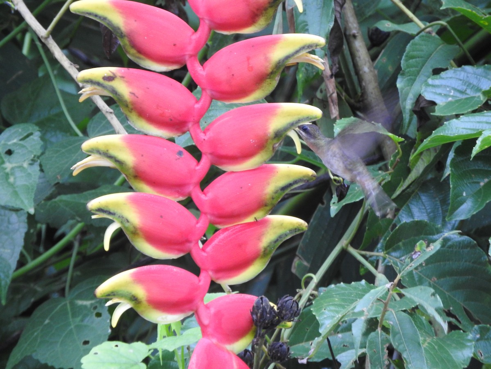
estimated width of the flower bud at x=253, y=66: 0.03 metres
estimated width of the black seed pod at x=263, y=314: 0.02 metres
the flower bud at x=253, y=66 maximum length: 0.08 metres
